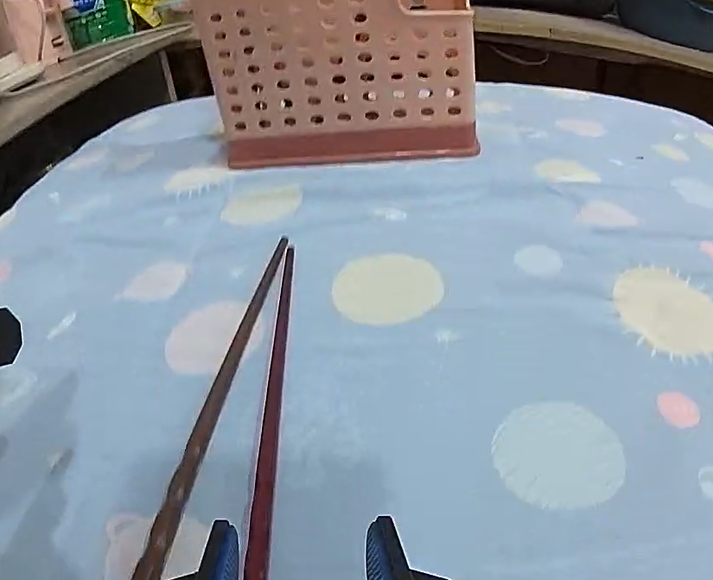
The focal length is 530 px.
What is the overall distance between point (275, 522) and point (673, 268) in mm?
237

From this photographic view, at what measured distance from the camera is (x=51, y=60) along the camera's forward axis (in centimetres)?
78.0

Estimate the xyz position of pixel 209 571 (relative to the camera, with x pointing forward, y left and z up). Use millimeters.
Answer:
(90, 28, -53)

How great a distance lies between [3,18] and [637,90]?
1.04 metres

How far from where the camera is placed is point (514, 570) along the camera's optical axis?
139 millimetres

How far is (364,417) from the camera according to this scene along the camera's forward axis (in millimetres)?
191

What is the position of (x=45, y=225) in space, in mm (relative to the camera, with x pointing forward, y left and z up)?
(367, 237, 61)

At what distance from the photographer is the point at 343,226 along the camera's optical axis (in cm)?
30.0

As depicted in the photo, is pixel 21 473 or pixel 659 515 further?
pixel 21 473

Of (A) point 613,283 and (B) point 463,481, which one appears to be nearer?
(B) point 463,481

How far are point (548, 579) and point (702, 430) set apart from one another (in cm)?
9.2

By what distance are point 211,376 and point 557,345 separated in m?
0.14

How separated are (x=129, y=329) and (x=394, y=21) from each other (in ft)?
0.82

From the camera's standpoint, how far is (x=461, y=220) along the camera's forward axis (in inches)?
11.67

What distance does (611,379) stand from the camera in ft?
0.65

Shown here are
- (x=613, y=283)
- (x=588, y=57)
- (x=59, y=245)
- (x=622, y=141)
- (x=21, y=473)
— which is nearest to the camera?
(x=21, y=473)

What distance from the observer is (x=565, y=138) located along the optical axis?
39.9 cm

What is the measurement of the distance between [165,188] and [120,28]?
2.358 ft

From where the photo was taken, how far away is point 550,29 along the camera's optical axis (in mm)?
708

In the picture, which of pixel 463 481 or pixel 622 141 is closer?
pixel 463 481

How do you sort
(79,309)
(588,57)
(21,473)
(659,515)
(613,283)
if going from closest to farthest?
1. (659,515)
2. (21,473)
3. (613,283)
4. (79,309)
5. (588,57)

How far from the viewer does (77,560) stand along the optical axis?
5.85 inches

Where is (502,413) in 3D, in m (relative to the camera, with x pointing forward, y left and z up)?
(0.188, -0.054, -0.043)
